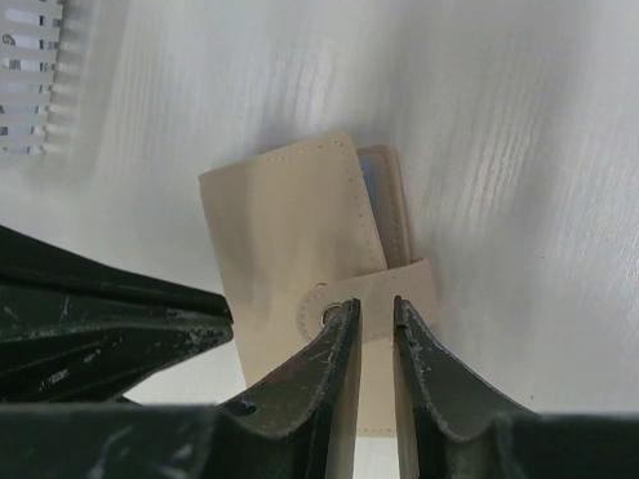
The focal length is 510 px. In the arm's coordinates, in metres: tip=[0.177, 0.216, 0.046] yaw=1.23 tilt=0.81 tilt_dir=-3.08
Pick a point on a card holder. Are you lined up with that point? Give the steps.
Card holder: pixel (302, 240)
Where the gripper would land, going straight down: (394, 299)
Gap right in the picture ≈ -0.034 m
Gap up in the picture ≈ 0.017 m
Picture right, in the arm's axes = (cos(yaw), sin(yaw)) = (cos(1.23), sin(1.23)) = (0.334, 0.942)
Picture up, in the arm's axes = (-sin(yaw), cos(yaw)) = (-0.942, 0.334)
Move = gap right · picture right + gap up · picture up = -0.034 · (0.334, 0.942) + 0.017 · (-0.942, 0.334) = (-0.027, -0.026) m
Target = tip + move = (0.177, 0.216) + (-0.027, -0.026) = (0.150, 0.190) m
Distance to move = √((-0.027)² + (-0.026)²) = 0.037 m
Lined up (within 0.02 m)? 0.037 ≥ 0.02, so no
